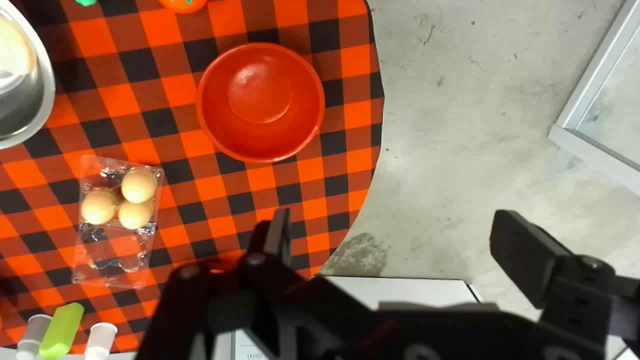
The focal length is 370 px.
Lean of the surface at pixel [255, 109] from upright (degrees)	88
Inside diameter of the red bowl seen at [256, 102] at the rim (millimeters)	147
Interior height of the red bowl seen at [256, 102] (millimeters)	53
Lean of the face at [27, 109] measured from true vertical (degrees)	35
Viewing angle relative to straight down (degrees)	32
